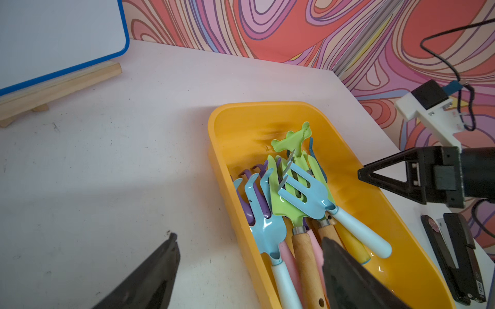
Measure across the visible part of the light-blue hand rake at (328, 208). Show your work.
Real span ≈ 18.6 cm
Opposite edges: (282, 175), (390, 254)
Apparent span = √((390 - 282)² + (254 - 175)²) = 134 px
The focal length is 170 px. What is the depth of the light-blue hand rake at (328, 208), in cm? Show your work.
Distance = focal length · real span / apparent span = 170 · 18.6 / 134 = 23.6 cm
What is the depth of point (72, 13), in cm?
18.9
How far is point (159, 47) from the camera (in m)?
0.371
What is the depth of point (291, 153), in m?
0.296
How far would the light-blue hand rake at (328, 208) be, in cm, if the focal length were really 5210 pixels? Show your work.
Distance = focal length · real span / apparent span = 5210 · 18.6 / 134 = 723.2 cm
